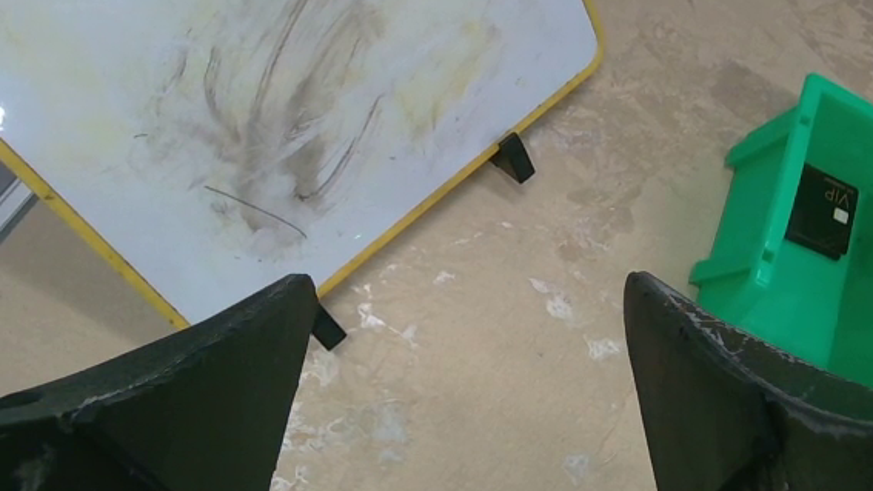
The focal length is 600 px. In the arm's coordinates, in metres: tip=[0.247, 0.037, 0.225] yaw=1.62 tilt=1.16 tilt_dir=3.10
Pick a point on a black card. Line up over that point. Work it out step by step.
Black card: at (826, 216)
Going straight down, the gripper lands at: (412, 341)
Error right in the image: about 0.285 m
Error up in the image: about 0.087 m
Image right, in the arm's axes = (cos(yaw), sin(yaw)) = (cos(1.62), sin(1.62)) = (-0.049, 0.999)
Image up, in the arm's axes = (-sin(yaw), cos(yaw)) = (-0.999, -0.049)
Move = error right * image right + error up * image up = 0.285 * (-0.049, 0.999) + 0.087 * (-0.999, -0.049) = (-0.101, 0.280) m
Target = tip + move = (0.247, 0.037) + (-0.101, 0.280) = (0.146, 0.317) m
Distance to move = sqrt((-0.101)^2 + 0.280^2) = 0.298 m
Lined up before the move (within 0.02 m)? 0.298 >= 0.02, so no
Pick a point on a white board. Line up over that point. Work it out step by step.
White board: at (308, 42)
Going straight down, the gripper lands at: (412, 341)
Error right in the image: about -0.061 m
Error up in the image: about 0.134 m
Image right, in the arm's axes = (cos(yaw), sin(yaw)) = (cos(1.62), sin(1.62)) = (-0.049, 0.999)
Image up, in the arm's axes = (-sin(yaw), cos(yaw)) = (-0.999, -0.049)
Move = error right * image right + error up * image up = -0.061 * (-0.049, 0.999) + 0.134 * (-0.999, -0.049) = (-0.131, -0.068) m
Target = tip + move = (0.247, 0.037) + (-0.131, -0.068) = (0.116, -0.031) m
Distance to move = sqrt((-0.131)^2 + (-0.068)^2) = 0.148 m
Lined up before the move (within 0.02 m)? 0.148 >= 0.02, so no
